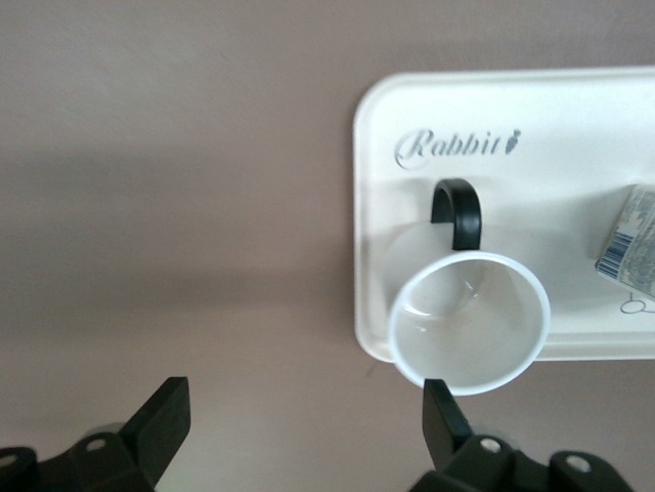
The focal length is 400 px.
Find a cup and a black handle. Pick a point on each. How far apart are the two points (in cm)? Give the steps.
Cup: at (469, 310), depth ≈ 30.9 cm
Black handle: at (455, 204), depth ≈ 22.5 cm
Difference in the image plane ≈ 8.1 cm
Depth difference = 30.9 - 22.5 = 8.4 cm
Straight-line distance = sqrt(difference in the image plane^2 + depth difference^2) = sqrt(8.1^2 + 8.4^2) = 11.7 cm
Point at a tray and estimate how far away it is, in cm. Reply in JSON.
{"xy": [554, 146], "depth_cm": 27.7}
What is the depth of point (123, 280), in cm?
32.2
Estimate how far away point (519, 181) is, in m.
0.286
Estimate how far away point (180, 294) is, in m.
0.325
